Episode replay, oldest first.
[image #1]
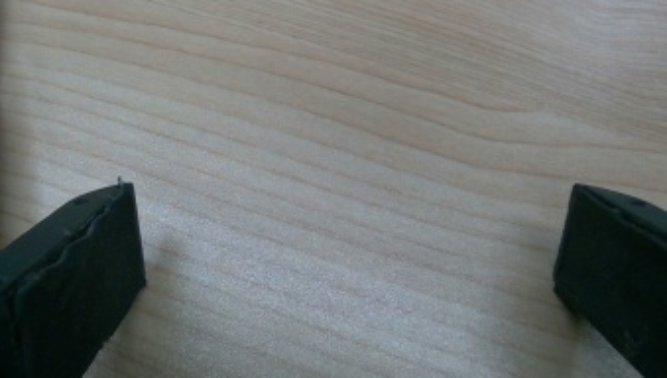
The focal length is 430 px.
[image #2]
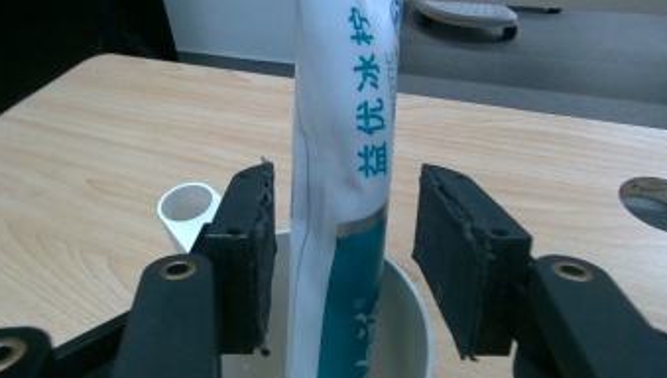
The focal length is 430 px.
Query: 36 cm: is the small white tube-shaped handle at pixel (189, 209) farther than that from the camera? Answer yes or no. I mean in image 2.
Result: no
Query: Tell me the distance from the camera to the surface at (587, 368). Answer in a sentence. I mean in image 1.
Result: The surface at (587, 368) sits about 9.2 cm away.
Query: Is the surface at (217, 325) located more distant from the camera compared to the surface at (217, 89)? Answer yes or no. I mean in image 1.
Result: no
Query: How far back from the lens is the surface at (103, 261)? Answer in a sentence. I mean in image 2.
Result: I'd estimate 26.3 cm.
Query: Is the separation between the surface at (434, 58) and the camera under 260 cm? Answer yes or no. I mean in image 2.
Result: yes
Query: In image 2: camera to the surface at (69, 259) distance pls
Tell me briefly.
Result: Somewhere near 26.5 cm.
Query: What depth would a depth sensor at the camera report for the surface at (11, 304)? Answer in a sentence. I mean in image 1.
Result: The depth is 5.1 cm.
